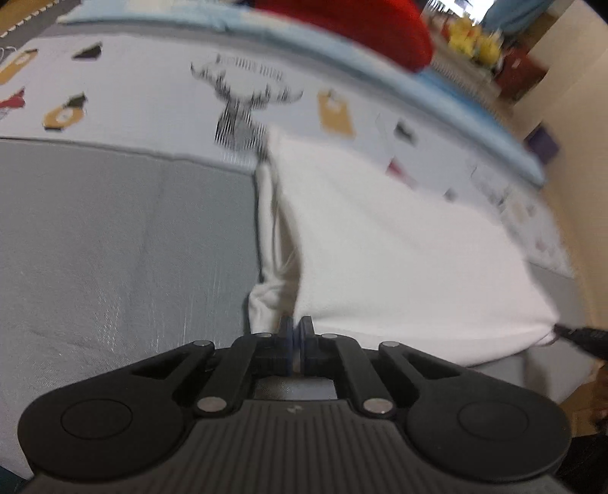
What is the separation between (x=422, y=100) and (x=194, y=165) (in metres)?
0.661

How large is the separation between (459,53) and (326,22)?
0.940 metres

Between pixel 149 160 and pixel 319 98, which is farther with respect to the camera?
pixel 319 98

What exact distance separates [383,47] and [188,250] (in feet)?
2.705

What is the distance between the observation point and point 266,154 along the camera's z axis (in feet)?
1.013

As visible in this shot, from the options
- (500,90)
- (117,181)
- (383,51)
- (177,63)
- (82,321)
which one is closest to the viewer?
(82,321)

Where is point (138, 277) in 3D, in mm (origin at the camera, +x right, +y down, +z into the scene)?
(-130, 19, 205)

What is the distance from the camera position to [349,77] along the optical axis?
544 millimetres

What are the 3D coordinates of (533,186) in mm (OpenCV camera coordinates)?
(1065, -304, 906)

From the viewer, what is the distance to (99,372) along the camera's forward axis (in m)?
0.160

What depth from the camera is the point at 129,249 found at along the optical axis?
21.1 centimetres

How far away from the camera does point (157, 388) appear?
0.061 meters

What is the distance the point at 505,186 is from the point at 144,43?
985 mm

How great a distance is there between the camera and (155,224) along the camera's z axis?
0.230m

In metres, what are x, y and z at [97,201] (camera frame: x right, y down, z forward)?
(-0.187, -0.049, 0.214)

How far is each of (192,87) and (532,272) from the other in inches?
31.57

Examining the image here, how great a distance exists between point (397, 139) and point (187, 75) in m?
0.384

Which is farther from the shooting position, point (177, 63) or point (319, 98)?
point (319, 98)

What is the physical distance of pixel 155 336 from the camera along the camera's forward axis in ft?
0.627

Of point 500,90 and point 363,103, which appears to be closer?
point 363,103

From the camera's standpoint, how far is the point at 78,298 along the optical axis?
0.572ft

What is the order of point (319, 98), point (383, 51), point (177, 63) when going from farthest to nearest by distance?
1. point (383, 51)
2. point (319, 98)
3. point (177, 63)

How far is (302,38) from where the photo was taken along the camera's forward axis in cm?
52.2
